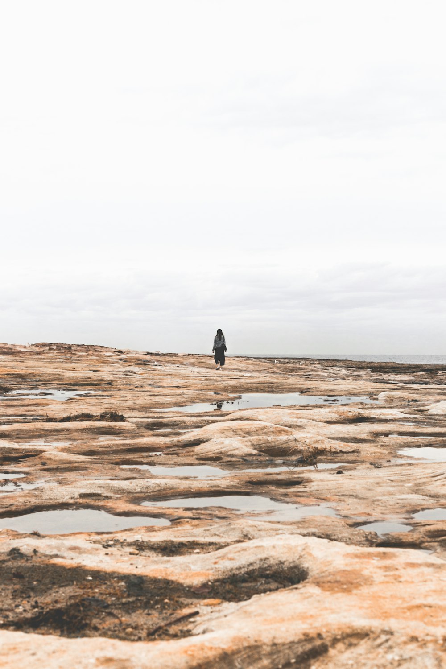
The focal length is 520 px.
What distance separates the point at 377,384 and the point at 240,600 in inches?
1118

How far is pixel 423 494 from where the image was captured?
10.2m

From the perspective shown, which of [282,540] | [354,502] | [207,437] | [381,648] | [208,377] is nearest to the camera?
[381,648]

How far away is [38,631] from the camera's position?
4.73 metres

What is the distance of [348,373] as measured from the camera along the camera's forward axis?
45500mm

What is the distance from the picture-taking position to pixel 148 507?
9414 mm

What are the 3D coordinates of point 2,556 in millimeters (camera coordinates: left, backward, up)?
(2794, -6633, -2816)

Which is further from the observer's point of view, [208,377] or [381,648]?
[208,377]

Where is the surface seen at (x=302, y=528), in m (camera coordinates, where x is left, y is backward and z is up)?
(-1.22, -8.09, -2.99)

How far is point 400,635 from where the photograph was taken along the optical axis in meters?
4.11

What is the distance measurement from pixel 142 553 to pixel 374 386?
25.7 metres

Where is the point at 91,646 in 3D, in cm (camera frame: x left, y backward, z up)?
(106, -421, -251)

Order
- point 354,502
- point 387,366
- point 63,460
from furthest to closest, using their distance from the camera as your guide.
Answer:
point 387,366
point 63,460
point 354,502

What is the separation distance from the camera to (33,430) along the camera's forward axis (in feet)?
54.1

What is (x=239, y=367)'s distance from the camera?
47.2 metres

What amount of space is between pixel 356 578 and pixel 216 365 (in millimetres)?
40441

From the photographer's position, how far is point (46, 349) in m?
52.7

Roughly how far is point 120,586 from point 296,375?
37411 mm

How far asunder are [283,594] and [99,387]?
25891mm

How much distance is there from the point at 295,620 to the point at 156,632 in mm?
1260

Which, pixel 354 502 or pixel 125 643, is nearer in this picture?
pixel 125 643

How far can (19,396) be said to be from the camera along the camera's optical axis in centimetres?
2514

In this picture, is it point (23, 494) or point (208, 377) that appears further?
point (208, 377)
